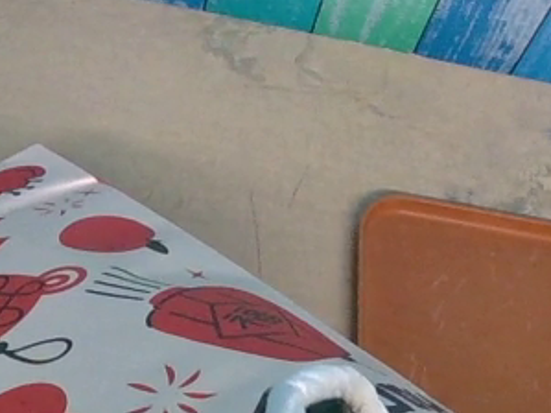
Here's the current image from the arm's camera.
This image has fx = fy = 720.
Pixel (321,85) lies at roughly 0.564 m from the camera.
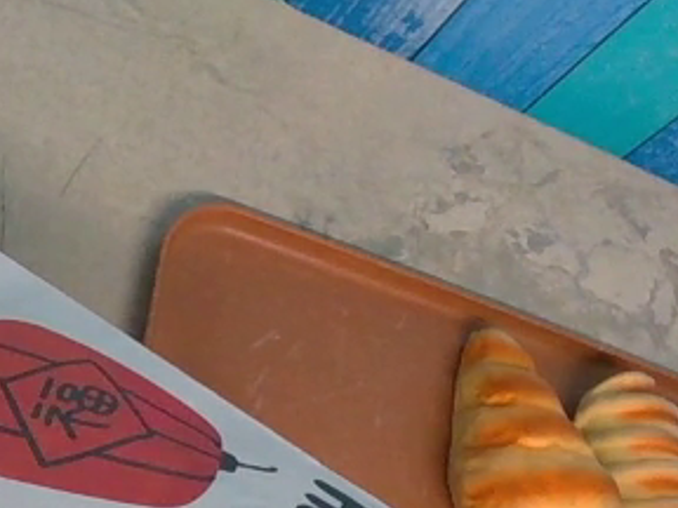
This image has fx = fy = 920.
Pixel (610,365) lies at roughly 0.536 m from the camera.
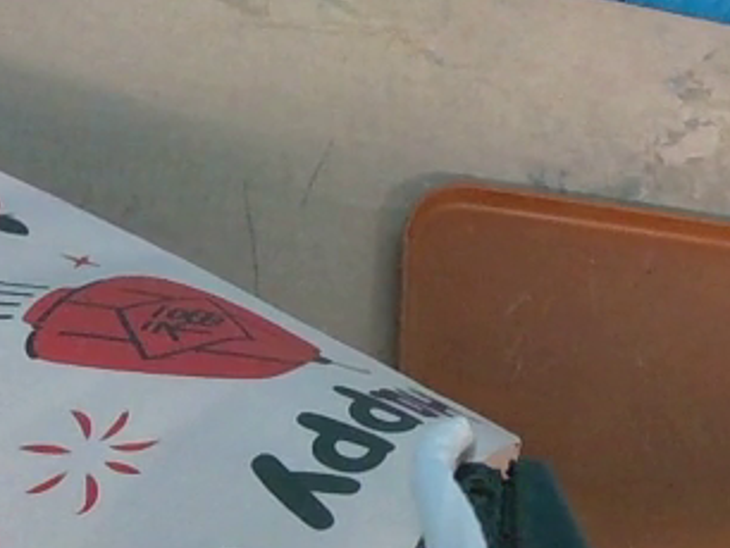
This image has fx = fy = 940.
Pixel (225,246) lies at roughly 0.427 m from the camera.
